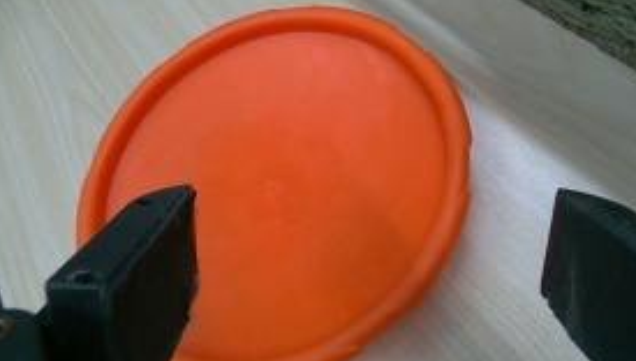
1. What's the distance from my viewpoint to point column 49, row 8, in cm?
~31.6 cm
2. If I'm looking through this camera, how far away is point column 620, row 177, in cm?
~16.1 cm
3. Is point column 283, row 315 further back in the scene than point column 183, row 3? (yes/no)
No
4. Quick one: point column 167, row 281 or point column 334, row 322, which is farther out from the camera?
Point column 334, row 322
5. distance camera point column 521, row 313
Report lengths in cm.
~15.3 cm
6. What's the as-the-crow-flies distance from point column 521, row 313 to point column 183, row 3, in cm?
~22.7 cm
